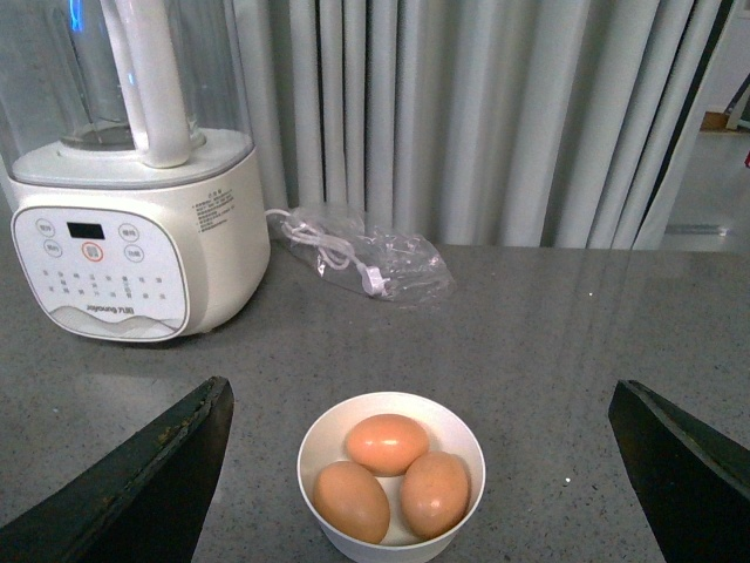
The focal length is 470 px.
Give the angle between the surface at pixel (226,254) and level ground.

~90°

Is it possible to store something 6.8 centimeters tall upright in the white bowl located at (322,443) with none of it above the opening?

no

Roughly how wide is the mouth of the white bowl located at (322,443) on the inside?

~11.0 centimeters

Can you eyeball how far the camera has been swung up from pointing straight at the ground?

~60°

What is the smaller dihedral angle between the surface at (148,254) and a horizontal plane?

~89°

